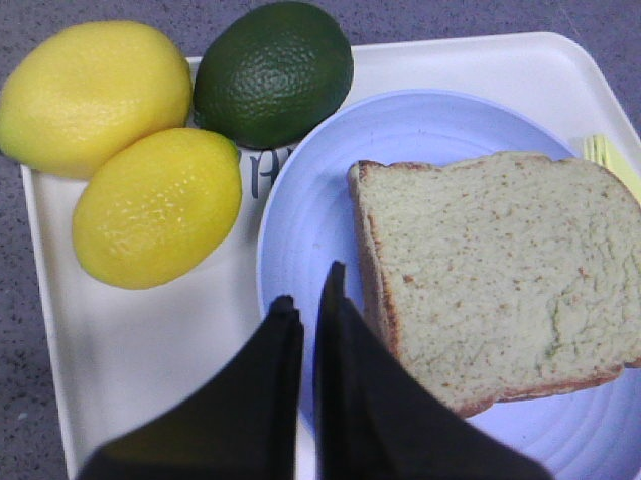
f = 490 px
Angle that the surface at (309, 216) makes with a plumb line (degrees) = 64
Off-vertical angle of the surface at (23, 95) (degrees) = 55
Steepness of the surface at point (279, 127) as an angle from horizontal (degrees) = 78
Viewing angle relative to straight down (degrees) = 27
